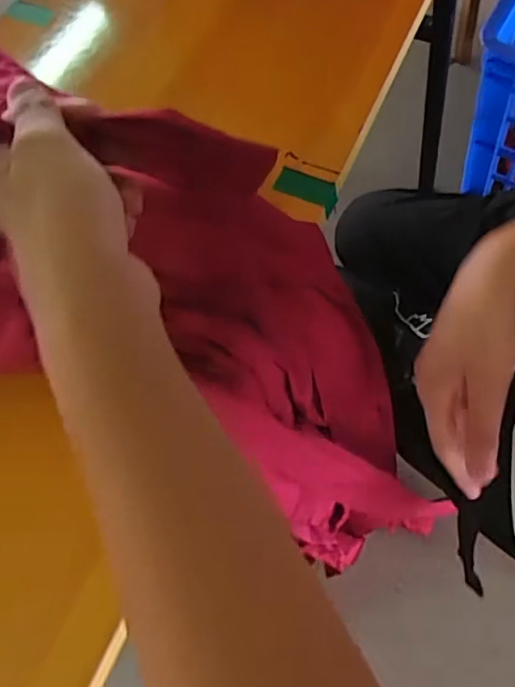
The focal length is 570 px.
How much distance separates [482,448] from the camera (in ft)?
1.222

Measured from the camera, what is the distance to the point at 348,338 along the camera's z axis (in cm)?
44.2

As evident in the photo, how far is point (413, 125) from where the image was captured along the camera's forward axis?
1077 millimetres

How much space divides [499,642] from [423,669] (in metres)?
0.120

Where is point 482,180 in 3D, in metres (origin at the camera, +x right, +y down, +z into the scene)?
(0.373, -0.269, 0.859)

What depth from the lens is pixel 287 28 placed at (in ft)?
2.183

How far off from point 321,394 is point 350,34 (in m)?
0.489

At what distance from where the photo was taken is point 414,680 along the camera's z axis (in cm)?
92.2

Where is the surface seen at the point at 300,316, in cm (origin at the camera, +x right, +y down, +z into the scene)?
(3.4, -2.3, 40.6)

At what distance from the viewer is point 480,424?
0.374 metres

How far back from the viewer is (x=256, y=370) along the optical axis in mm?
381

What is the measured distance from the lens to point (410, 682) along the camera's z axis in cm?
92.3

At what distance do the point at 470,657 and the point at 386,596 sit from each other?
5.72 inches

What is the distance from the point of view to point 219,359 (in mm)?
377

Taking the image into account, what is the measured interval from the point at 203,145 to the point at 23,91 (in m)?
0.089

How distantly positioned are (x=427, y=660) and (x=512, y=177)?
741 millimetres

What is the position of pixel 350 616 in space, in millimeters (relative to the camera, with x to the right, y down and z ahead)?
(162, 401, 985)
